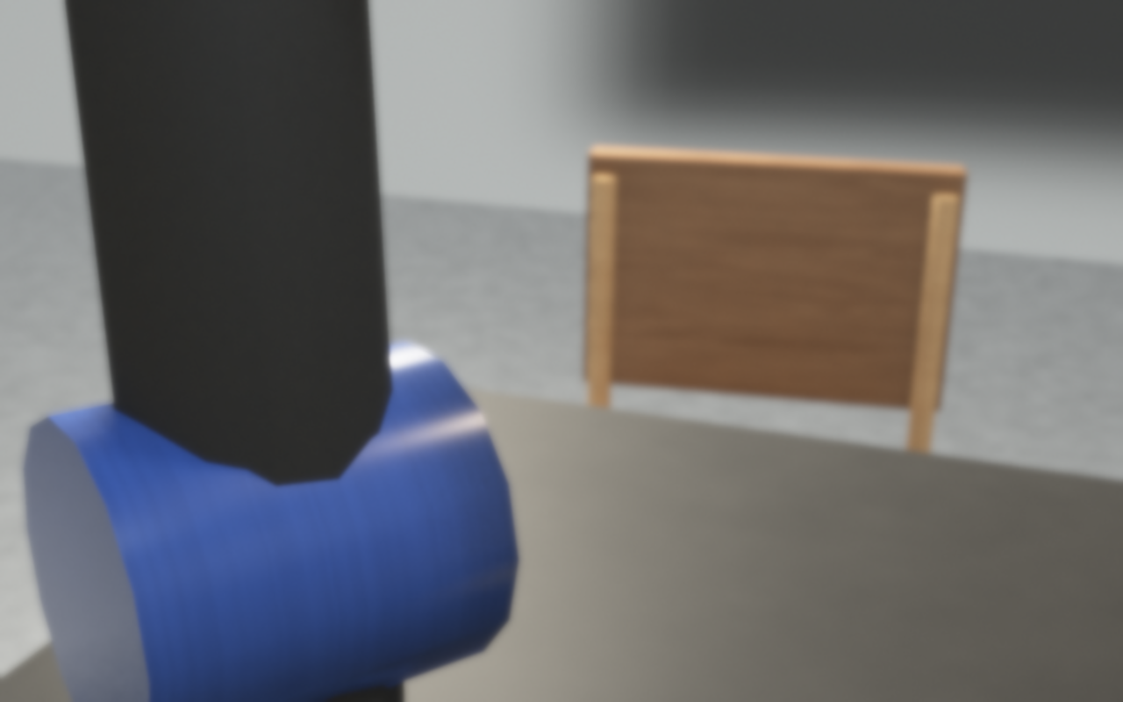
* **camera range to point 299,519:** 36.8 cm
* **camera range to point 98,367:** 330.5 cm
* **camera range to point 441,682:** 64.0 cm
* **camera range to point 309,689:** 38.0 cm
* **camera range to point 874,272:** 151.3 cm
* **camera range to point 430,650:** 40.5 cm
